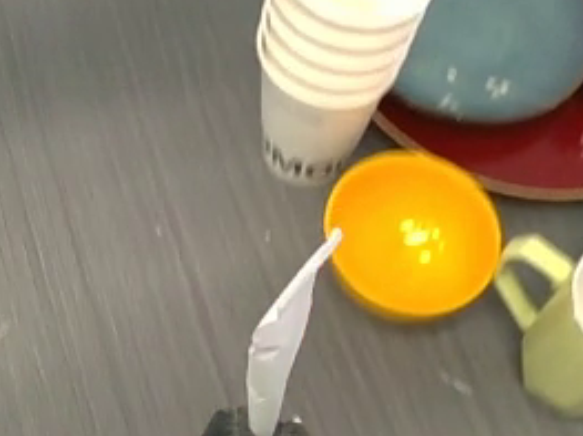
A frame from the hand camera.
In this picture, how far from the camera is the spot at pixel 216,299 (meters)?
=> Depth: 0.565 m.
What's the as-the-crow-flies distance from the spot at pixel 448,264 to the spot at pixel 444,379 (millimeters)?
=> It's about 75 mm.
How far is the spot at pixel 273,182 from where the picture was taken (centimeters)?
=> About 61.6 cm.
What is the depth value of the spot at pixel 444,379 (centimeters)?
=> Around 55.8 cm.
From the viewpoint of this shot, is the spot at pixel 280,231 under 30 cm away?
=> no
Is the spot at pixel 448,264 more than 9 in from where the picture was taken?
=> yes
